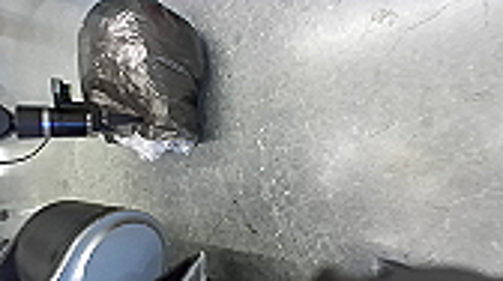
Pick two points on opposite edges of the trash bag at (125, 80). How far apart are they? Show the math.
Real size ≈ 24.2 cm
Opposite edges: (82, 80), (202, 80)
Apparent size = 202 - 82 = 120 px
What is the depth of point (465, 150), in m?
0.35
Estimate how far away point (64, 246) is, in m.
0.28
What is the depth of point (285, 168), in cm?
49.3
